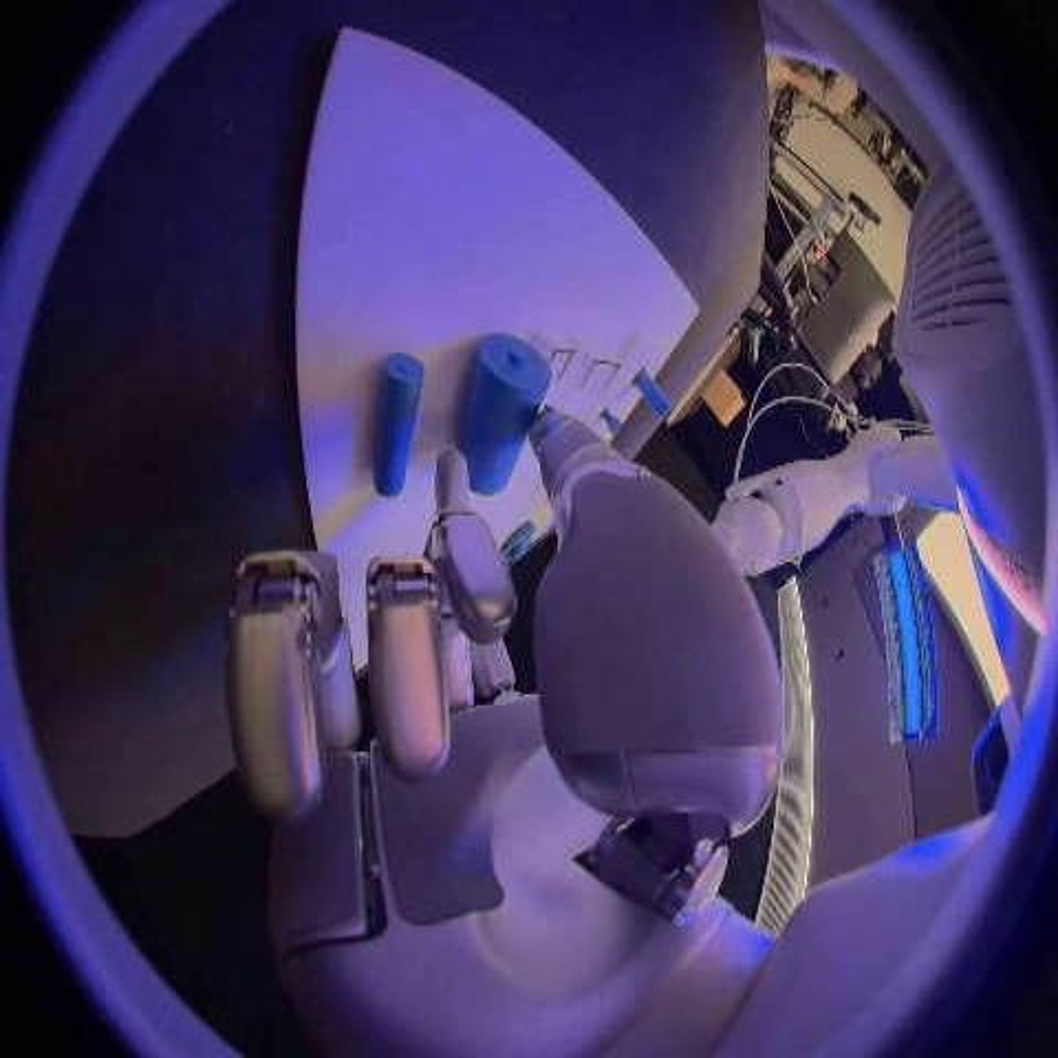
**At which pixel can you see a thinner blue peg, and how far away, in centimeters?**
(397, 422), 9.5 centimeters

